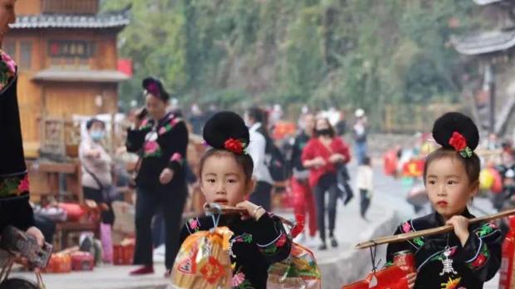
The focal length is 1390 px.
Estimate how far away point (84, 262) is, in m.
13.945
